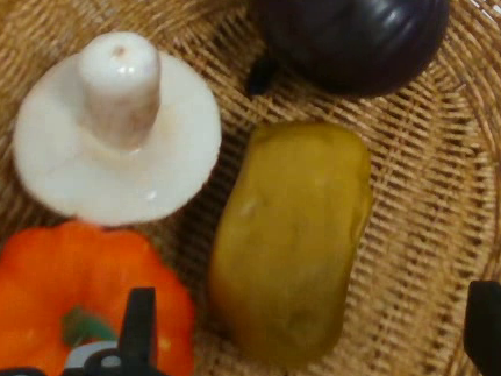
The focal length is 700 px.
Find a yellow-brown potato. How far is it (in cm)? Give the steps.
Pixel: (294, 238)
Opposite edges: (259, 362), (316, 122)
Size in pixels = √((316 − 259)² + (362 − 122)²) = 247 px
True size ≈ 9.1 cm
Distance = focal length × true size / size in pixels = 700 × 9.1 / 247 = 25.8 cm
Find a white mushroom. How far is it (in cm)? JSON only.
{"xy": [120, 134], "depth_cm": 24.9}
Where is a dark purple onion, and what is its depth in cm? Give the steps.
Pixel: (350, 11)
Opposite edges: (257, 21), (446, 21)
Size in pixels = 446 − 257 = 189 px
True size ≈ 6.9 cm
Distance = focal length × true size / size in pixels = 700 × 6.9 / 189 = 25.6 cm
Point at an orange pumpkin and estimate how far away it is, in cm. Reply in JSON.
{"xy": [72, 312], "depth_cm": 22.8}
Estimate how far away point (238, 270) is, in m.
0.24
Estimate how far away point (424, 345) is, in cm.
28.7
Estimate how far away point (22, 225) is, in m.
0.29
